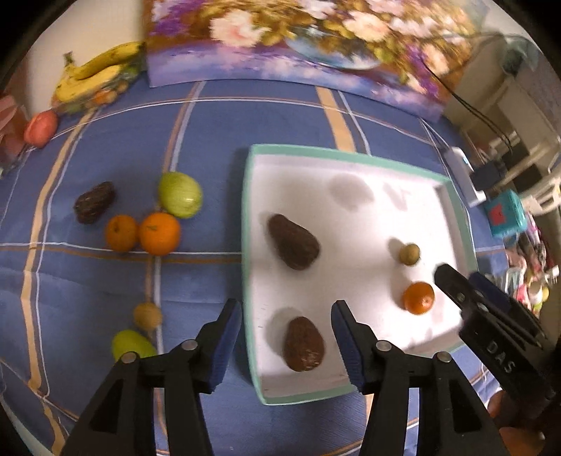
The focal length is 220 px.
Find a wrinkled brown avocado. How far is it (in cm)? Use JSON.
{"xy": [297, 246], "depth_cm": 16.9}
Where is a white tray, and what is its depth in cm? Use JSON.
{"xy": [365, 206], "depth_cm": 22.6}
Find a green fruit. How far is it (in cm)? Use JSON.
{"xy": [180, 192], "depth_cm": 16.6}
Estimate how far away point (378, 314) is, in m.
0.19
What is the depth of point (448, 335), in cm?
19.9
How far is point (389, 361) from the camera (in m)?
0.06
